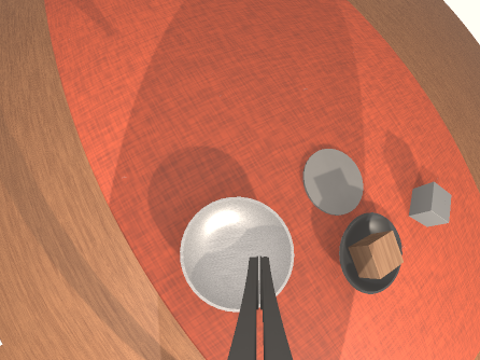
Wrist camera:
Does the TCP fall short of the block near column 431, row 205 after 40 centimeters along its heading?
no
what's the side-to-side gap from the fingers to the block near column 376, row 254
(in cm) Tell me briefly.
Roughly 13.1 centimeters to the right for the block near column 376, row 254.
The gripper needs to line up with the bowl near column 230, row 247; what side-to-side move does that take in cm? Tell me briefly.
Best guess: 3.0 centimeters to the left.
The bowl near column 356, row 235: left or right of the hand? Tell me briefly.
Right!
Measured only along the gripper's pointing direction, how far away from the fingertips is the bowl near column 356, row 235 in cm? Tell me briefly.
The bowl near column 356, row 235: 16.6 centimeters.
